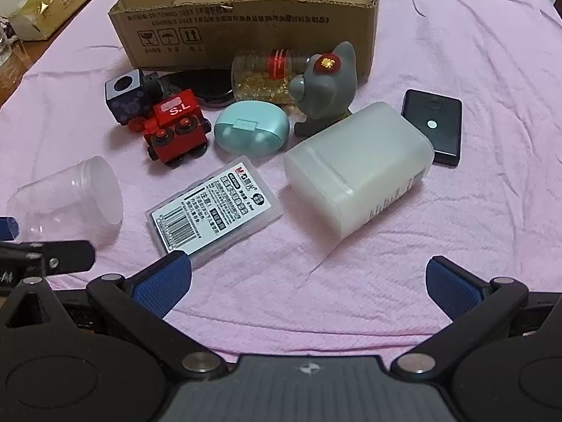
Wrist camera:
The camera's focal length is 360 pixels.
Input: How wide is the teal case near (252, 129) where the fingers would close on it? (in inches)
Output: 2.3
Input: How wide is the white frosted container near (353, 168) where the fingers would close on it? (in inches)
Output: 3.4
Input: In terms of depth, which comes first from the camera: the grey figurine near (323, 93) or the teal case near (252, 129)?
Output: grey figurine
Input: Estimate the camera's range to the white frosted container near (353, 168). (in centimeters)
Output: 21.8
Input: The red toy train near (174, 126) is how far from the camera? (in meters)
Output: 0.269
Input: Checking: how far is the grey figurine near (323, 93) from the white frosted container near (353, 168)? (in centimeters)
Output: 5.1
